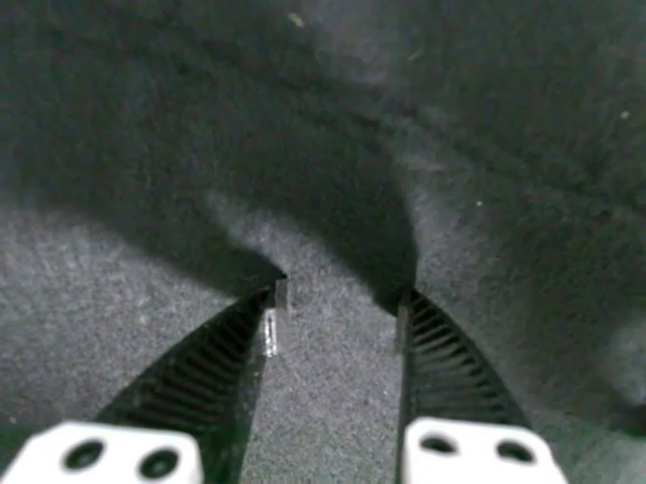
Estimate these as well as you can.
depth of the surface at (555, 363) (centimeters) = 13.7
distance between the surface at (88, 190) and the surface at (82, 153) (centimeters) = 0.9
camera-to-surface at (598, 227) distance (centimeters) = 11.5
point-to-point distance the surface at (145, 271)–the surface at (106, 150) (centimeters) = 3.4
